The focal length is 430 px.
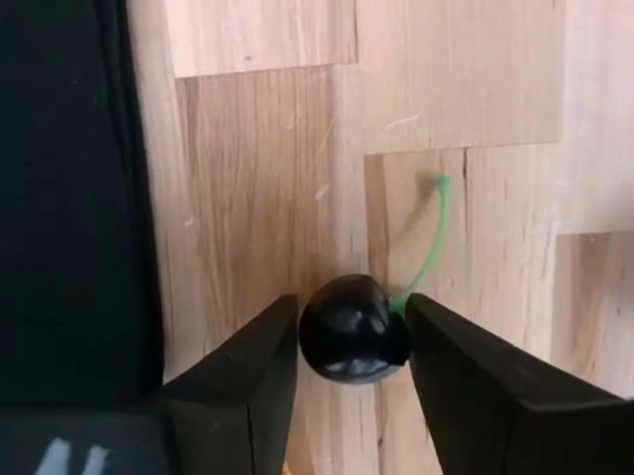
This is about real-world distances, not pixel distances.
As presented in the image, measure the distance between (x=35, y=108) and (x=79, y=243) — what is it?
31 mm

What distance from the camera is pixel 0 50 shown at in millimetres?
91

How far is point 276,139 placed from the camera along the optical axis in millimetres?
103

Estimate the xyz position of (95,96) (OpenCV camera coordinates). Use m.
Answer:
(-0.049, -0.031, 0.094)

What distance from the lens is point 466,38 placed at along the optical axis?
0.10 meters

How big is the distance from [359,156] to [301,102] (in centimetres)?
1.9

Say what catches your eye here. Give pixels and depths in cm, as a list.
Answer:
- dark berry (348,327): 9.6 cm

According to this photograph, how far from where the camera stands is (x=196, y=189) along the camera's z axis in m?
0.11

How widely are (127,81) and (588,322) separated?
128 mm

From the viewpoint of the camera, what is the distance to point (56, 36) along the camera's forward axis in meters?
0.09

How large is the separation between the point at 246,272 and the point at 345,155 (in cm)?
3.9

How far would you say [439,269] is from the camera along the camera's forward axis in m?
0.11

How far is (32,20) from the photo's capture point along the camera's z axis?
90 mm

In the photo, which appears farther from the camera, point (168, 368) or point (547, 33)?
point (168, 368)

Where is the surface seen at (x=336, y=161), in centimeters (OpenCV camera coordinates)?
(0.5, -1.8, 10.4)

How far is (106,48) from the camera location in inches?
3.73
